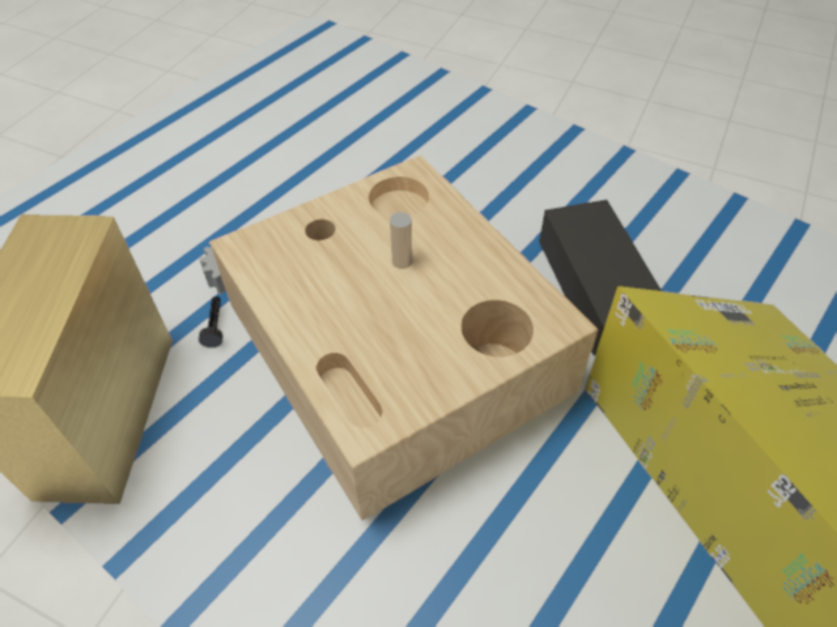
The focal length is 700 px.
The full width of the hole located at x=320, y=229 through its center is 1.5 centimetres.
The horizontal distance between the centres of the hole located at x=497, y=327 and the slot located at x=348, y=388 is 6.9 centimetres.
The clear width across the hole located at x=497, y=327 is 3.1 centimetres.
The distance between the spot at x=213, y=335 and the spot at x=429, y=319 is 11.6 centimetres.
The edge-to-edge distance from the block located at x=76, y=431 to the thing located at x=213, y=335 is 1.5 centimetres.
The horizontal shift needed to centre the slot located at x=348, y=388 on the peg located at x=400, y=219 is 7.3 centimetres.
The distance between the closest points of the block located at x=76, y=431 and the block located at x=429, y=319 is 3.4 centimetres.
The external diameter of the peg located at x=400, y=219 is 1.0 centimetres.
